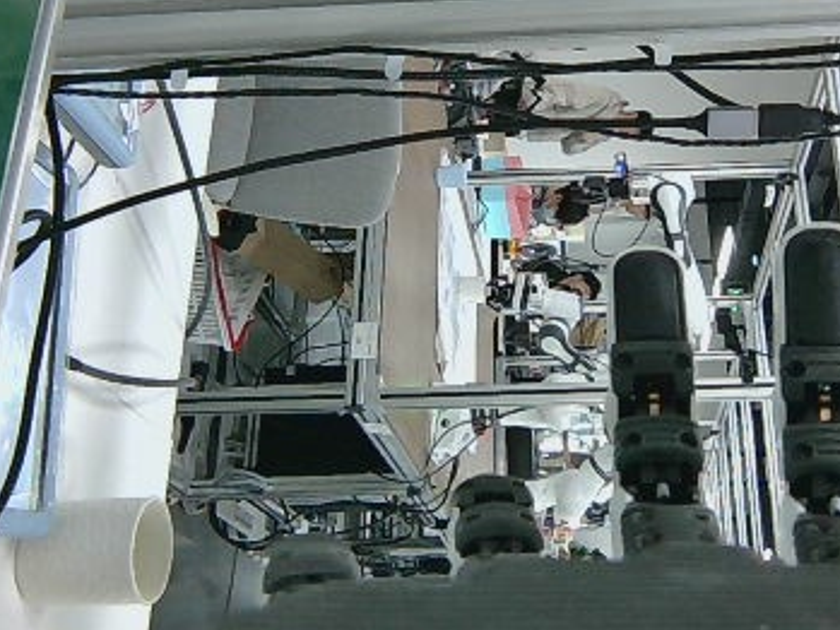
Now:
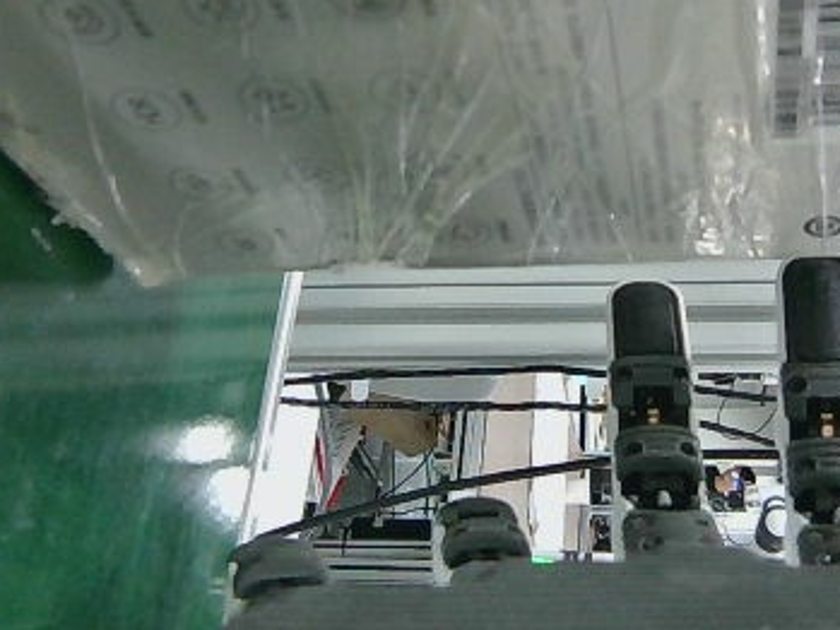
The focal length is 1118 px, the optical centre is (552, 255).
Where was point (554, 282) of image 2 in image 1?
out of view
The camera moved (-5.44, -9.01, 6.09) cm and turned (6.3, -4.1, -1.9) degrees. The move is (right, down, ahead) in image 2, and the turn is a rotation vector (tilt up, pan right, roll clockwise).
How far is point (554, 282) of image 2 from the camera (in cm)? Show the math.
Match in image 1: out of view, so can't triangulate
Estimated depth: about 48.8 cm
